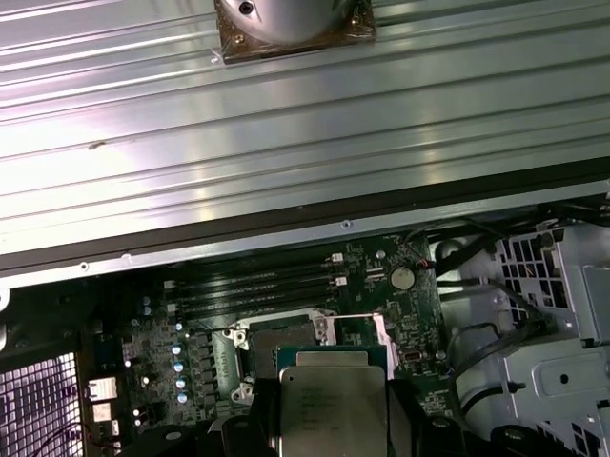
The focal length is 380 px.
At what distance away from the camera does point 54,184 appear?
39.0cm

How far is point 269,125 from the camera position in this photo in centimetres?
38.5

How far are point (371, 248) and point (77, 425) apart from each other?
0.282 m

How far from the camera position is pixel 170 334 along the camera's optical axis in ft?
1.106

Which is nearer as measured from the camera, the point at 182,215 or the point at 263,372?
the point at 263,372

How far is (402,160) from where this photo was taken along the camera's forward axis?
37.6 cm

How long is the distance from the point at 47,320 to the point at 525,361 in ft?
1.038

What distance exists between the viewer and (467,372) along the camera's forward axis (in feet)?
1.108

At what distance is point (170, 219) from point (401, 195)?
0.264m

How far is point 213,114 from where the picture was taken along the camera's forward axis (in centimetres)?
38.7

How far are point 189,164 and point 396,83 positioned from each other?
22.6 centimetres

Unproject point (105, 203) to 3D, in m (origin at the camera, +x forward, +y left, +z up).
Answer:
(0.385, 0.203, 0.032)

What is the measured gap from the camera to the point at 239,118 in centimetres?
38.6

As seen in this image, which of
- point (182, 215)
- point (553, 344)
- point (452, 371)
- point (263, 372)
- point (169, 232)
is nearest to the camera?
point (169, 232)

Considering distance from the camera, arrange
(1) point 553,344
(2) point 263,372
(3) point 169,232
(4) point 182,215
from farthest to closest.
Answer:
(4) point 182,215 → (2) point 263,372 → (1) point 553,344 → (3) point 169,232

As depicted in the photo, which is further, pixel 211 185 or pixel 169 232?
pixel 211 185

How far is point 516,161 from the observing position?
371 millimetres

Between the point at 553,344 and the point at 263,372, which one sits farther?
the point at 263,372

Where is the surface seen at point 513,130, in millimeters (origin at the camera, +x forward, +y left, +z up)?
(373, -209, 103)

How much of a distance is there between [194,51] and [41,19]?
0.178m

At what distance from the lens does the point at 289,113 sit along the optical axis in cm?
38.5

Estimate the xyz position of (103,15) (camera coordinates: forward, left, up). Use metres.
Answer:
(0.405, 0.217, 0.237)

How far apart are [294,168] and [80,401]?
0.275m
